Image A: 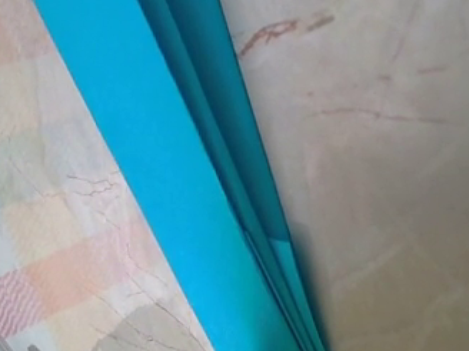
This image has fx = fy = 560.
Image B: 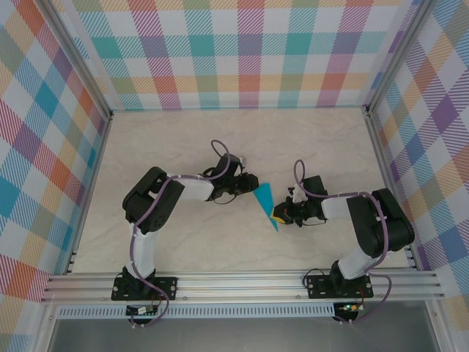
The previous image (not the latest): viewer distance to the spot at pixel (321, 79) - 6 centimeters.
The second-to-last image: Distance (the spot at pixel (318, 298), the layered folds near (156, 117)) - 3 centimeters.
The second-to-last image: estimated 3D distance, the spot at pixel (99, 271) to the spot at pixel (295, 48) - 12 centimeters.
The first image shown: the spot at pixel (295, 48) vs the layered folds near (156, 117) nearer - The spot at pixel (295, 48).
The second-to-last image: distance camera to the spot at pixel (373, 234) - 6 centimeters.
